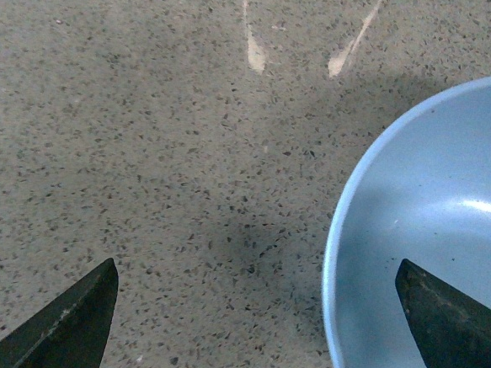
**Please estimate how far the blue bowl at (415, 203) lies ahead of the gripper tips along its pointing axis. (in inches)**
Looking down the gripper's axis, the fingertips are behind the blue bowl at (415, 203) by 1.8 in.

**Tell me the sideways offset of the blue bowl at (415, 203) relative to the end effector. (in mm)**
Taken left-right from the claw, the blue bowl at (415, 203) is located 74 mm right.

